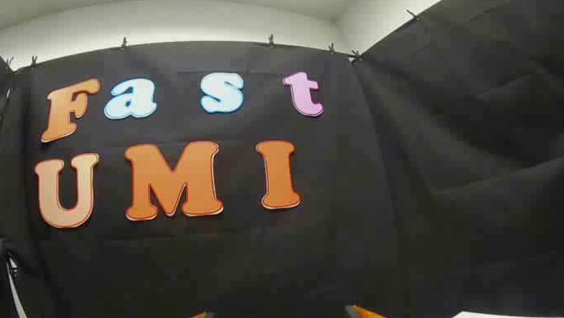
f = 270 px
<question>Need to know if the black cloth wall at pixel x=204, y=277 is further from the camera than point x=378, y=266.</question>
<answer>No.</answer>
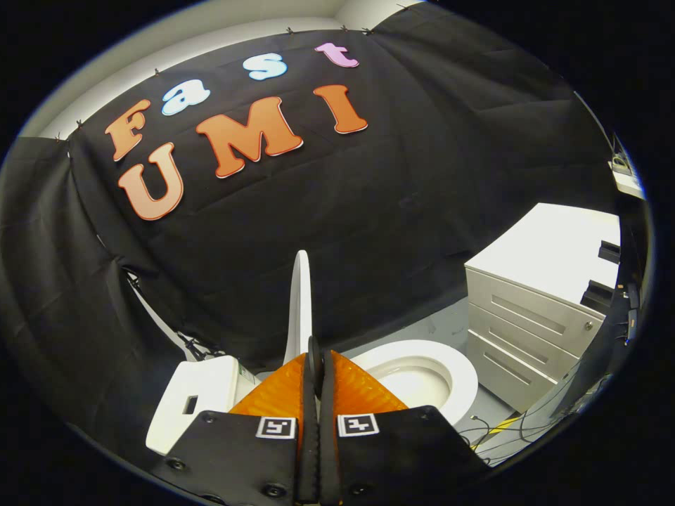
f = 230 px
<question>Need to know if point x=417, y=263 is further from the camera than point x=407, y=344.</question>
<answer>Yes.</answer>
